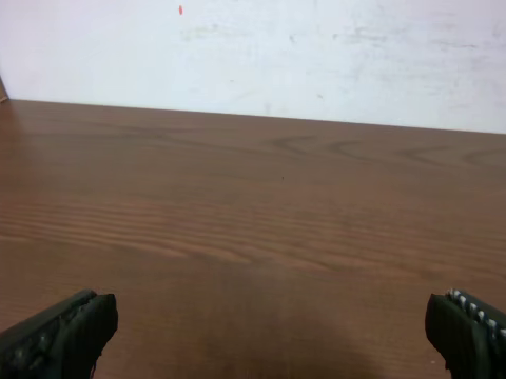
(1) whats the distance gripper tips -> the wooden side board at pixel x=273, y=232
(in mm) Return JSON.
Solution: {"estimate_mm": 269}
